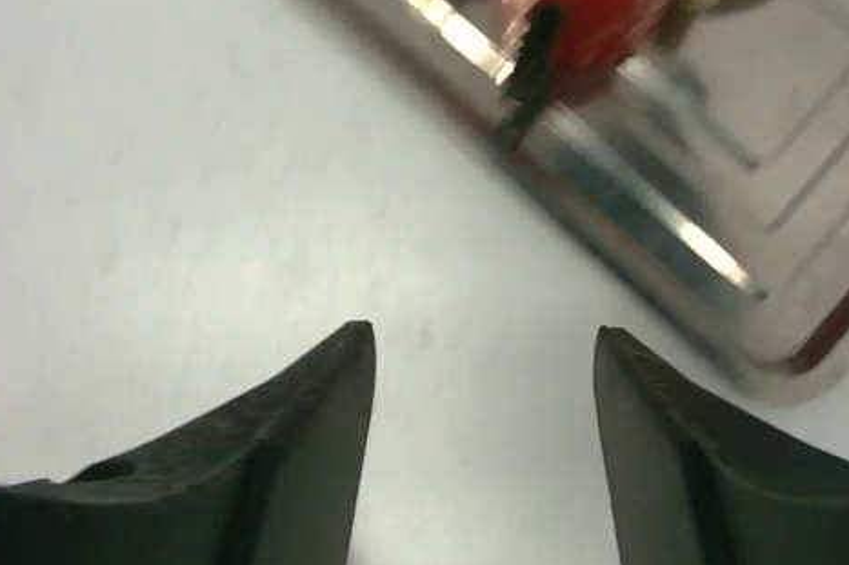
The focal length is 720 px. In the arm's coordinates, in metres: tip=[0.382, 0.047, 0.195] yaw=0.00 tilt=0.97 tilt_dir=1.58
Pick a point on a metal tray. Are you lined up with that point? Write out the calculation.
Metal tray: at (779, 169)
Going straight down, the gripper lands at: (496, 329)
Error right in the image: about 0.135 m
Error up in the image: about 0.076 m
Image right, in the arm's axes = (cos(yaw), sin(yaw)) = (cos(0.00), sin(0.00)) = (1.000, 0.000)
Image up, in the arm's axes = (-sin(yaw), cos(yaw)) = (0.000, 1.000)
Move = error right * image right + error up * image up = 0.135 * (1.000, 0.000) + 0.076 * (0.000, 1.000) = (0.135, 0.076) m
Goal = tip + move = (0.382, 0.047) + (0.135, 0.076) = (0.517, 0.123) m
Distance to move = sqrt(0.135^2 + 0.076^2) = 0.155 m
Lined up (within 0.02 m)? 0.155 >= 0.02, so no
